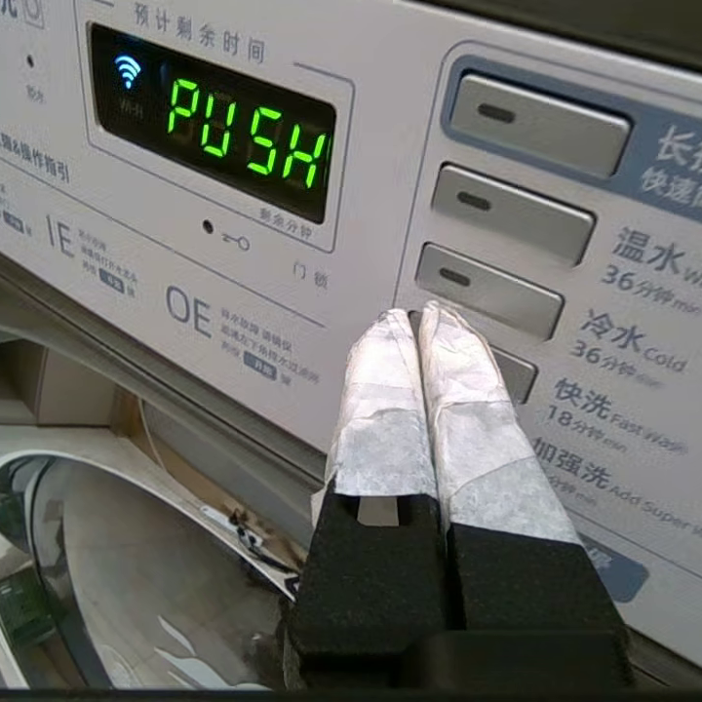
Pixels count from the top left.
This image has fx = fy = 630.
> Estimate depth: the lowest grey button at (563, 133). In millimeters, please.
100mm.
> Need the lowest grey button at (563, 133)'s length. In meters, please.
0.028m.
